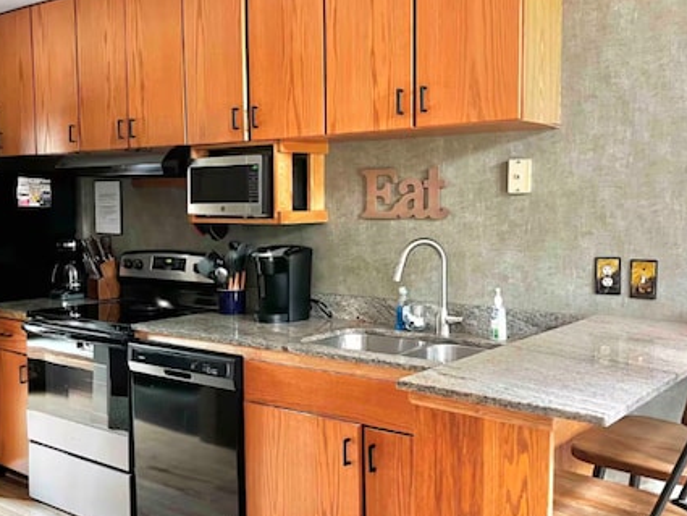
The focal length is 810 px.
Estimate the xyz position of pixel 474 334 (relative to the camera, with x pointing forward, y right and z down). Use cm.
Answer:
(298, 47, 28)

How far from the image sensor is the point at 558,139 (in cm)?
277

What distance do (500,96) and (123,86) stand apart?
1.79 metres

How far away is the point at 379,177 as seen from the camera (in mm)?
3166

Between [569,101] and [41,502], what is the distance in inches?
109

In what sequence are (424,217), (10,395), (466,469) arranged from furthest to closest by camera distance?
(10,395) → (424,217) → (466,469)

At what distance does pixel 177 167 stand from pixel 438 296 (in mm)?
1182

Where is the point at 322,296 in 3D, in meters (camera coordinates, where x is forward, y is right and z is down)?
(3.35, -0.09, 0.16)

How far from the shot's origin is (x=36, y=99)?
3894 mm

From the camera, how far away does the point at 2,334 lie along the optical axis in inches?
148

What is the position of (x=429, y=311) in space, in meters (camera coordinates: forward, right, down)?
(3.06, 0.32, 0.20)

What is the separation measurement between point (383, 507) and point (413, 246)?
0.94 m

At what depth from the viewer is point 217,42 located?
3166 mm

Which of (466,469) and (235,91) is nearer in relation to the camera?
(466,469)

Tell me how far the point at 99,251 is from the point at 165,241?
16.8 inches

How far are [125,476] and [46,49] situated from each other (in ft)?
6.78

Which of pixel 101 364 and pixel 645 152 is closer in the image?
pixel 645 152

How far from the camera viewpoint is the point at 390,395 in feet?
8.20

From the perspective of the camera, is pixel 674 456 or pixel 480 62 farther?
pixel 480 62

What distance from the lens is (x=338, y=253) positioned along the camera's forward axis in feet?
10.9

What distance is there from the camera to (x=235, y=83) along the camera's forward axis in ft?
10.2

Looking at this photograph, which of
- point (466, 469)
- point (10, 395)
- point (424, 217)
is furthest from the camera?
point (10, 395)

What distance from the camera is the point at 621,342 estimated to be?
90.1 inches
